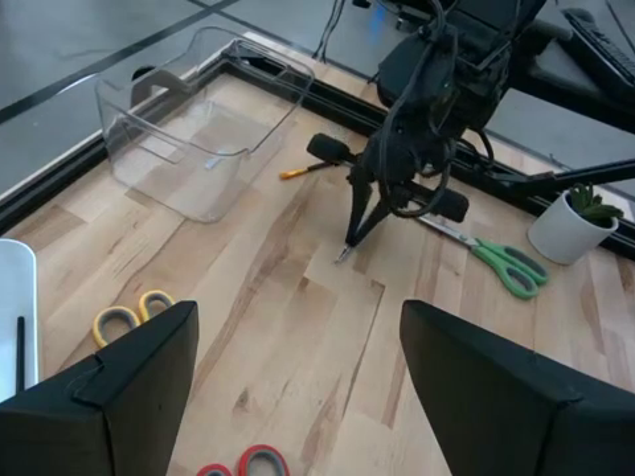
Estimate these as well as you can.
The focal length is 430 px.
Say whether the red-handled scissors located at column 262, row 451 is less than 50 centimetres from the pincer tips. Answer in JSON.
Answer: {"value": true}
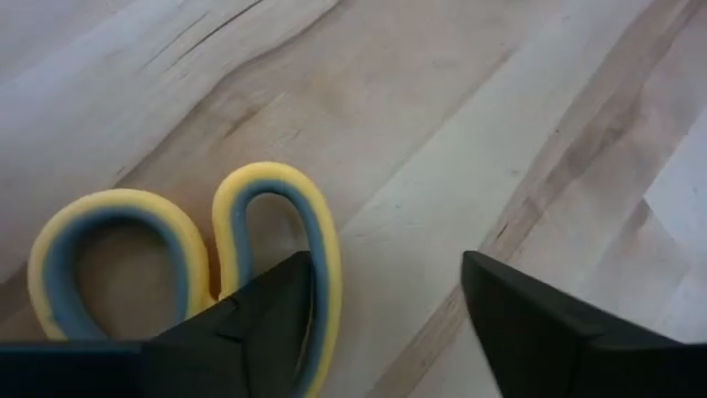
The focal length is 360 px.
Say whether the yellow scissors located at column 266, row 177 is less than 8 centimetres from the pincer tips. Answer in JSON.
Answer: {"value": true}
